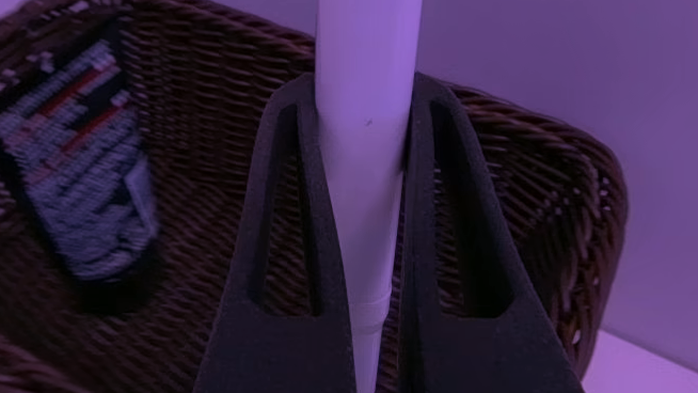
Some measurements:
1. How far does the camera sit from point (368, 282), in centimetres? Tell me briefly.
Seen from the camera, point (368, 282) lies at a depth of 12 cm.
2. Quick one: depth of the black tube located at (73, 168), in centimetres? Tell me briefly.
The black tube located at (73, 168) has a depth from the camera of 27 cm.
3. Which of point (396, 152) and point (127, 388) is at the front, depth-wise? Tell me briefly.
Depth-wise, of point (396, 152) and point (127, 388), the nearer is point (396, 152).
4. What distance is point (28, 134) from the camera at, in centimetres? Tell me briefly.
Looking through the camera, point (28, 134) is about 25 cm away.
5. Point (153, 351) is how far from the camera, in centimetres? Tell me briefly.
Point (153, 351) lies at roughly 31 cm from the camera.
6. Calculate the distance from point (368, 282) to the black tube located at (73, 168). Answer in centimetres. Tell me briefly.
Going straight from point (368, 282) to the black tube located at (73, 168) covers 19 cm.
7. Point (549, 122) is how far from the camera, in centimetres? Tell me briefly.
Along the camera's viewing axis, point (549, 122) is 28 cm out.
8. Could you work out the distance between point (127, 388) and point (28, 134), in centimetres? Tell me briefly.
The Euclidean distance from point (127, 388) to point (28, 134) measures 12 cm.
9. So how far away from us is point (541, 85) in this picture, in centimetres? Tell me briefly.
The range from the camera to point (541, 85) is 28 cm.
